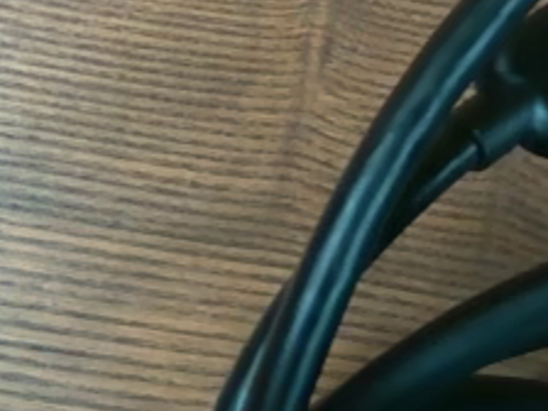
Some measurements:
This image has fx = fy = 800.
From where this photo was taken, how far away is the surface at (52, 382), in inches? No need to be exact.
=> About 5 in
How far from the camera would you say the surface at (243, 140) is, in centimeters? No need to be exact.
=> About 14 cm
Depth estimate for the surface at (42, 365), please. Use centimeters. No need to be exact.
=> About 13 cm
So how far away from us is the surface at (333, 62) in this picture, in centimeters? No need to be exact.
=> About 14 cm
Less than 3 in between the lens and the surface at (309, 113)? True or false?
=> False
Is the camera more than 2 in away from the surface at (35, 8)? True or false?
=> True
